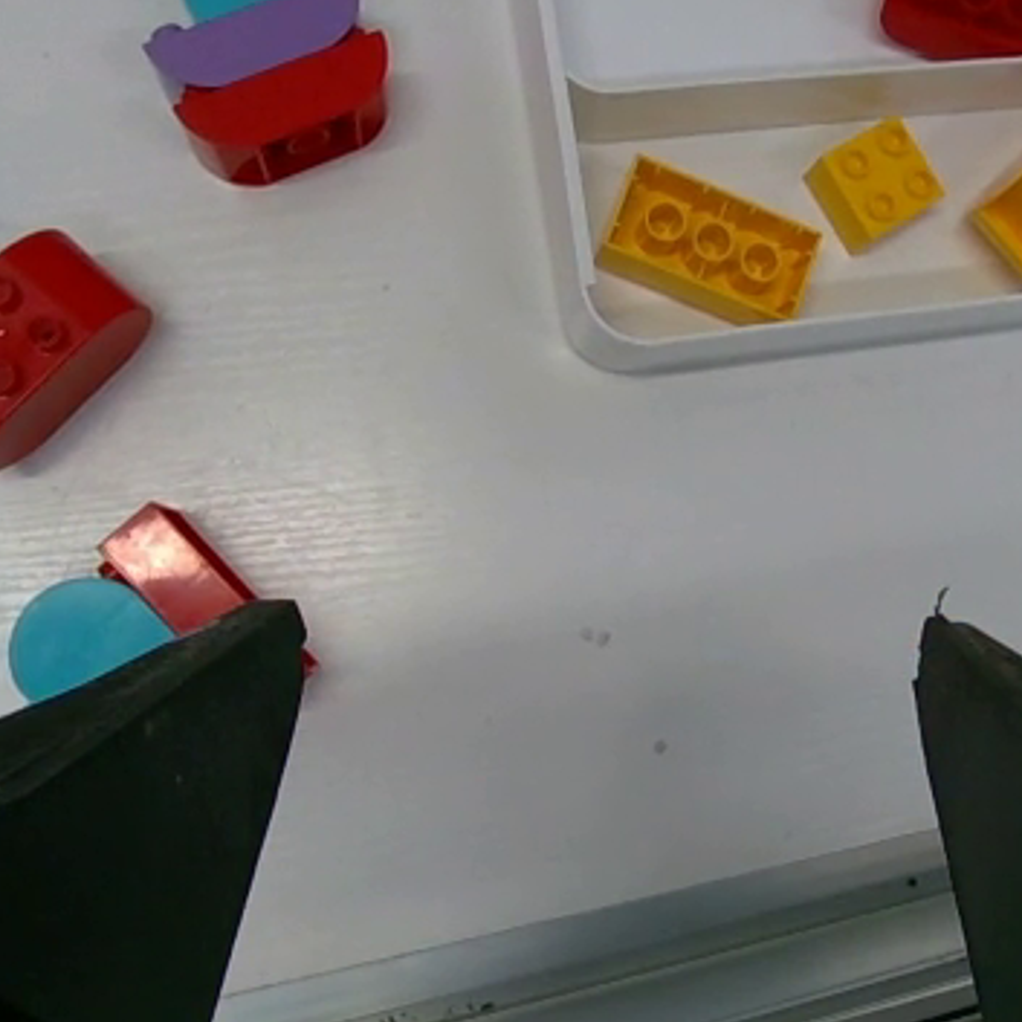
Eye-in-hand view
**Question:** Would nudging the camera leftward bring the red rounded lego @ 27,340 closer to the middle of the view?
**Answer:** Yes

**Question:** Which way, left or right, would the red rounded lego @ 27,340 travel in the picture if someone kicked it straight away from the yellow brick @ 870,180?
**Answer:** Left

